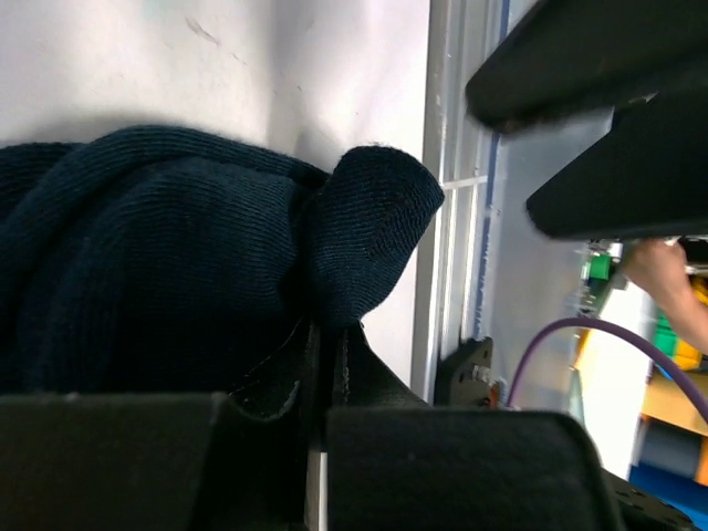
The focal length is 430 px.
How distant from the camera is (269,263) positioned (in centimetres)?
11.2

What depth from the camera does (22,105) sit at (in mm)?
78

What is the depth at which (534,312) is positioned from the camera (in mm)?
430

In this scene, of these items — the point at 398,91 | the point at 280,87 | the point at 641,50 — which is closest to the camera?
the point at 641,50

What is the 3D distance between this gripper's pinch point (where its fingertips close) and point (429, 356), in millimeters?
111

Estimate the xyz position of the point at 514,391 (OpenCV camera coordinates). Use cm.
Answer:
(14.4, 10.8, 38.1)

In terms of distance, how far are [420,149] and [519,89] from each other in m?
0.129

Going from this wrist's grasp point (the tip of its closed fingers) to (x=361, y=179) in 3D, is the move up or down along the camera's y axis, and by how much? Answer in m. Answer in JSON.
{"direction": "up", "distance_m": 0.042}

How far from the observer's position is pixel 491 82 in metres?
0.077

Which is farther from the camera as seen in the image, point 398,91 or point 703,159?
point 398,91

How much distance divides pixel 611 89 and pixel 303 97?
0.092 metres

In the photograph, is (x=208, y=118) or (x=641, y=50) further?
(x=208, y=118)

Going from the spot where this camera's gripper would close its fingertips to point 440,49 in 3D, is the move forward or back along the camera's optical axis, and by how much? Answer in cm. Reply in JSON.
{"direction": "forward", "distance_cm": 4.9}

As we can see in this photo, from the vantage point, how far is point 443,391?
0.255 meters

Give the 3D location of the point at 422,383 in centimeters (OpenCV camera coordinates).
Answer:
(3.9, 6.4, 24.2)

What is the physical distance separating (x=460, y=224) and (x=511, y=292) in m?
0.133

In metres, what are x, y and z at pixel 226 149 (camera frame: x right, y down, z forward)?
(-0.032, -0.030, 0.108)

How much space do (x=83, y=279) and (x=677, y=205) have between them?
119 millimetres

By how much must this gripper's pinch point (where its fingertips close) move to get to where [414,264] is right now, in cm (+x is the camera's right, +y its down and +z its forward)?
(3.6, -1.9, 6.4)

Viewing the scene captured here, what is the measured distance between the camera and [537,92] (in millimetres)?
70

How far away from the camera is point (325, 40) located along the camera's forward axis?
13.8 centimetres

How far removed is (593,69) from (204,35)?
0.285 ft

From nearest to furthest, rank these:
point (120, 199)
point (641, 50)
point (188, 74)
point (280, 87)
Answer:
point (641, 50) < point (120, 199) < point (188, 74) < point (280, 87)

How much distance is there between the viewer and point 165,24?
9.6cm

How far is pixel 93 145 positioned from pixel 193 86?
3.3cm

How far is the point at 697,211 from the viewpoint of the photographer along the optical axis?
0.088m
